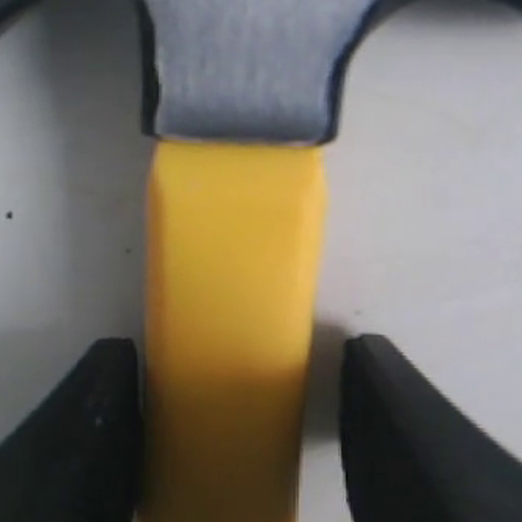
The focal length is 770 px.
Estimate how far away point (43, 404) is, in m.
0.095
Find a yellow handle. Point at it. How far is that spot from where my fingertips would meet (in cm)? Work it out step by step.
Where the fingertips would meet: at (242, 397), depth: about 12.0 cm
Yellow handle: at (233, 209), depth: about 9.7 cm
Ahead = object depth - fingertip depth = 9.7 - 12.0 = -2.3 cm
Right of the fingertips: about -0.1 cm
Down from the fingertips: about -3.0 cm
Total distance = sqrt(ahead^2 + right^2 + down^2) = sqrt((-2.3)^2 + (-0.1)^2 + (-3.0)^2) = 3.8 cm
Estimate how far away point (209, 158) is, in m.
0.097
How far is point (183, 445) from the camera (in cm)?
10.3
